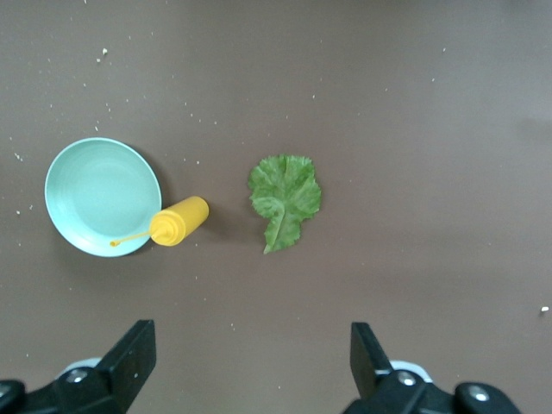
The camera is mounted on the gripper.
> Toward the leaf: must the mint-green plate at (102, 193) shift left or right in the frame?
Right.
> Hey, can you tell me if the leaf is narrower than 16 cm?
Yes.
